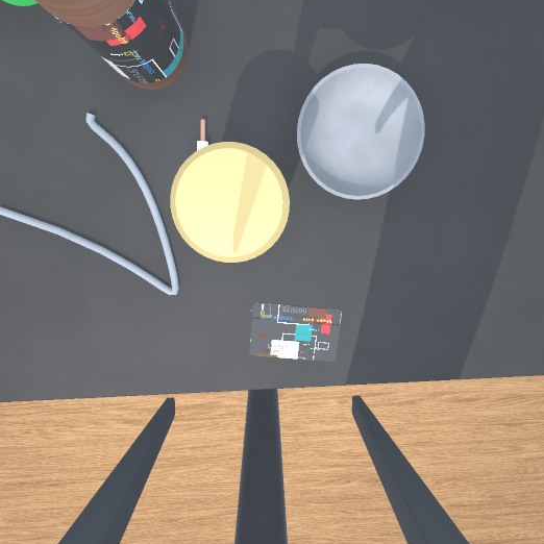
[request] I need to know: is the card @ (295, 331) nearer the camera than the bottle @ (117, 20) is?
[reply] no
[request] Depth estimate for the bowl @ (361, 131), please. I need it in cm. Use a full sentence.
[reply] In this image, the depth of the bowl @ (361, 131) is roughly 28.4 centimeters.
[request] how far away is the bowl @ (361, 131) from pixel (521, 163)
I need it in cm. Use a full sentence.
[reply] The direct distance between pixel (521, 163) and the bowl @ (361, 131) works out to 15.1 centimeters.
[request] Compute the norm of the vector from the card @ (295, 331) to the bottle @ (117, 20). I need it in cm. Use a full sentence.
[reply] The bottle @ (117, 20) lies at a distance from the card @ (295, 331) of about 26.6 centimeters.
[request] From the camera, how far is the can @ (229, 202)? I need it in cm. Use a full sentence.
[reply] The can @ (229, 202) has a depth from the camera of 18.0 centimeters.
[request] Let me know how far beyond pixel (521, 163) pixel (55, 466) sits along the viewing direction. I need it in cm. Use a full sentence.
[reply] The depth of pixel (55, 466) minus the depth of pixel (521, 163) comes out to 99.7 centimeters.
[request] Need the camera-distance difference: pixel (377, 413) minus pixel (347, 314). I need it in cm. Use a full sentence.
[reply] Relative to the camera, pixel (377, 413) is deeper than pixel (347, 314) by 95.0 centimeters.
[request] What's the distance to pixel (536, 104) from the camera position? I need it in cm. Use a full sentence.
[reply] The photo places pixel (536, 104) at a depth of 28.6 centimeters.
